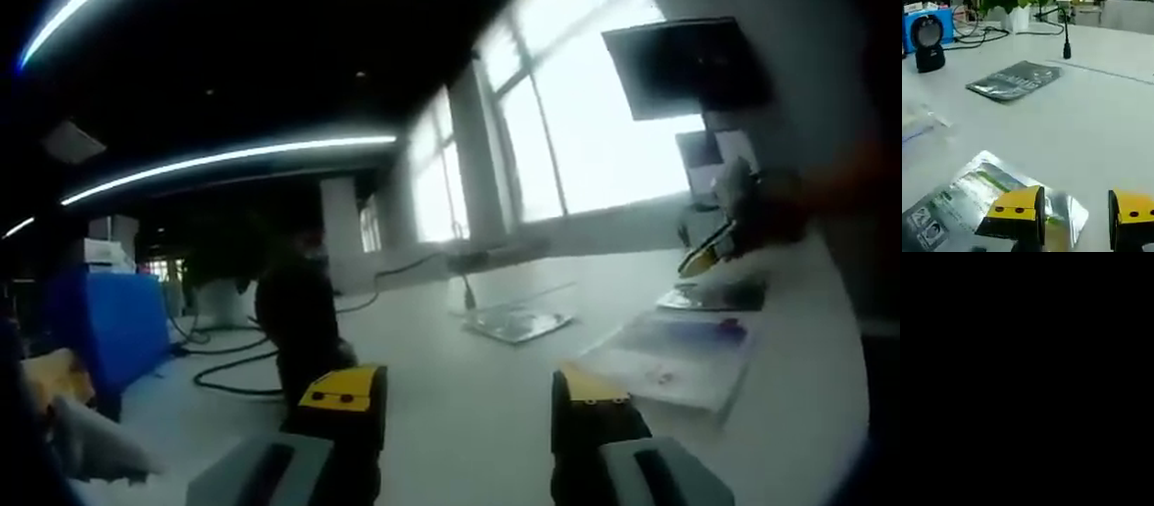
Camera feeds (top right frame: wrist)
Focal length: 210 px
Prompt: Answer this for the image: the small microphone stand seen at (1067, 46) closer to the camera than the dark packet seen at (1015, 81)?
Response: No.

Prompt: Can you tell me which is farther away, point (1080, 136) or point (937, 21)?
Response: point (937, 21)

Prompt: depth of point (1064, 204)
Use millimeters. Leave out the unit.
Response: 149

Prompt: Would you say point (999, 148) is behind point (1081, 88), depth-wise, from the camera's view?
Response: No.

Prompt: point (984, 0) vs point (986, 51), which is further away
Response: point (984, 0)

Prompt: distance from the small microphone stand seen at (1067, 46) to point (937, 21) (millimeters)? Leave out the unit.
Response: 332

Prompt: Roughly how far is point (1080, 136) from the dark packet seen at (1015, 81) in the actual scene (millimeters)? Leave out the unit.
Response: 180

